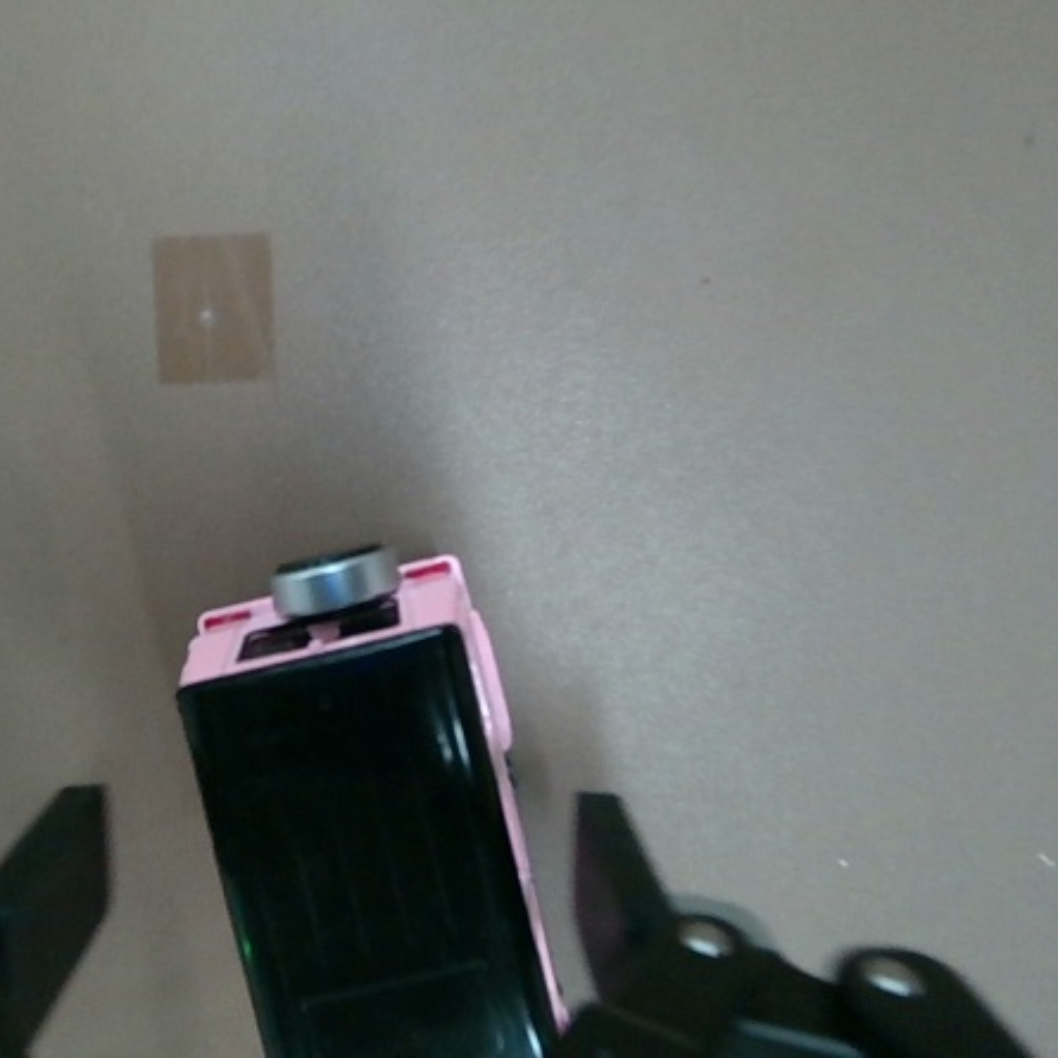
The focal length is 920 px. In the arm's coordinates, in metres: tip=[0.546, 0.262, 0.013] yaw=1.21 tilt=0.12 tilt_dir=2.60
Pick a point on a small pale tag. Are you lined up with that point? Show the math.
Small pale tag: pixel (210, 274)
Going straight down, the gripper lands at: (349, 825)
Offset right in the picture ≈ -0.027 m
Offset up in the picture ≈ 0.104 m
Picture right, in the arm's axes = (cos(yaw), sin(yaw)) = (cos(1.21), sin(1.21)) = (0.353, 0.936)
Picture up, in the arm's axes = (-sin(yaw), cos(yaw)) = (-0.936, 0.353)
Move = offset right * picture right + offset up * picture up = -0.027 * (0.353, 0.936) + 0.104 * (-0.936, 0.353) = (-0.107, 0.011) m
New position = tip + move = (0.546, 0.262) + (-0.107, 0.011) = (0.439, 0.273) m
Length of the move = sqrt((-0.107)^2 + 0.011^2) = 0.108 m
Lined up (within 0.02 m)? 0.108 >= 0.02, so no
